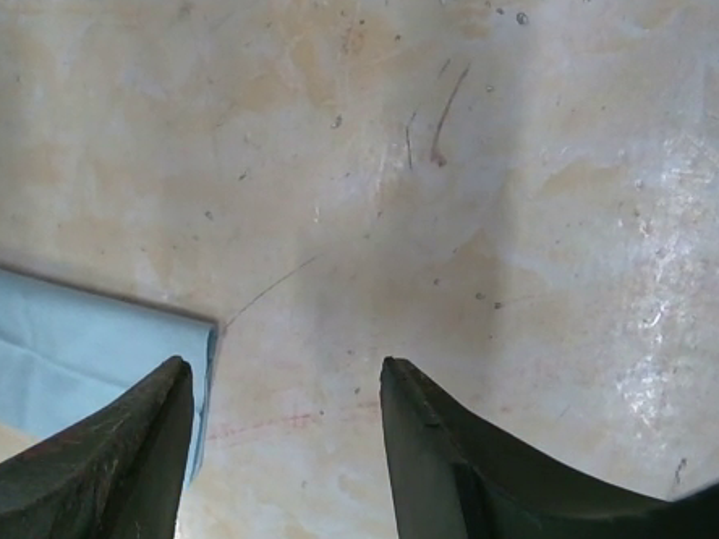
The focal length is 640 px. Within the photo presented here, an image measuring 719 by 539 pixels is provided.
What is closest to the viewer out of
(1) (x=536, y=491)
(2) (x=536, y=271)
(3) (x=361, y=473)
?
(1) (x=536, y=491)

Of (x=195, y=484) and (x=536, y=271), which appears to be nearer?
(x=536, y=271)

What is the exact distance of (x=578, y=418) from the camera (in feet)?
0.603

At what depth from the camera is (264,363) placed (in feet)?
0.668

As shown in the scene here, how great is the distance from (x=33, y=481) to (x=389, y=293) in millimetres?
127

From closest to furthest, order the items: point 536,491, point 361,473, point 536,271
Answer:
point 536,491, point 536,271, point 361,473

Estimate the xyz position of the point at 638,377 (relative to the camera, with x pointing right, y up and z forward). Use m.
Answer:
(0.076, -0.030, 0.178)

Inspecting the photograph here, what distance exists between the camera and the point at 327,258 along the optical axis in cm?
19.1

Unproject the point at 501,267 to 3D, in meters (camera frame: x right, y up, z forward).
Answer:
(0.039, 0.000, 0.180)

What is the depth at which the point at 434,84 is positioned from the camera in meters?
0.174

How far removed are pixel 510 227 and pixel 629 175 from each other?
0.104 feet

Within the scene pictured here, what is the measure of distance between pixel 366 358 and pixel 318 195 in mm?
52

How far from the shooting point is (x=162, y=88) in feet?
0.630

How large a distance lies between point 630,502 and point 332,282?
131 millimetres

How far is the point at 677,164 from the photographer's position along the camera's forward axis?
16.5cm

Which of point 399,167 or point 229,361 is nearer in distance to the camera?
point 399,167

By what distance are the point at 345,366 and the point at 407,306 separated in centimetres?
2.8

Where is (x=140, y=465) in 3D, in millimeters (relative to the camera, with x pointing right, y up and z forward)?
(-33, -30, 93)

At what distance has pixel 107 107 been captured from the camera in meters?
0.198

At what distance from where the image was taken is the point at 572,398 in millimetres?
183

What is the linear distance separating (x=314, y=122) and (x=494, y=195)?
0.055 metres

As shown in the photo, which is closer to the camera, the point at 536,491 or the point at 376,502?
the point at 536,491

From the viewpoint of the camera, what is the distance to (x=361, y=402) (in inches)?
7.82
